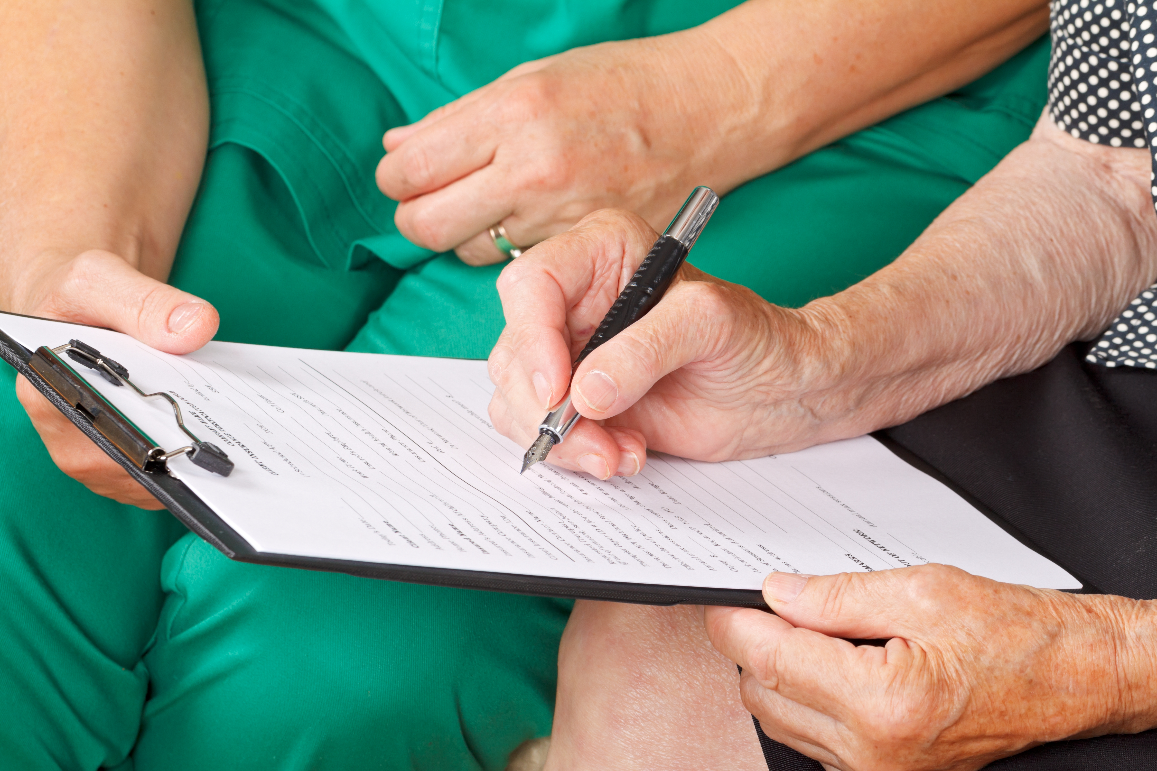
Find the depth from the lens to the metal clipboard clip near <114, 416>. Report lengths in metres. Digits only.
0.381

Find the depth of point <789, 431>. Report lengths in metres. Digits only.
0.481

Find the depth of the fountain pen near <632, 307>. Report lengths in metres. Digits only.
0.436

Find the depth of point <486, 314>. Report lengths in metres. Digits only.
0.571

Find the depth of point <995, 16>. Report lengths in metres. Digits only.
0.576

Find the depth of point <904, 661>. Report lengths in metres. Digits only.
0.377

